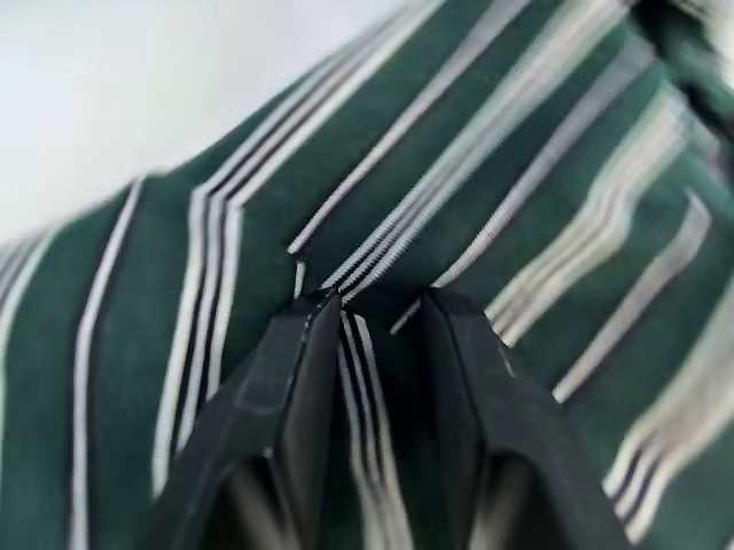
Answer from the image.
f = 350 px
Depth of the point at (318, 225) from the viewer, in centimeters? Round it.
10 cm
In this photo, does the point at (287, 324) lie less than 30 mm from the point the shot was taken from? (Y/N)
N
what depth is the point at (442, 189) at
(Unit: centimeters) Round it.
10 cm
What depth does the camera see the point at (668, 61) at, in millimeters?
105 mm
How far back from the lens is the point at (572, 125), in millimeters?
99 mm
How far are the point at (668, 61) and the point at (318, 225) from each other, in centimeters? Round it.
12 cm
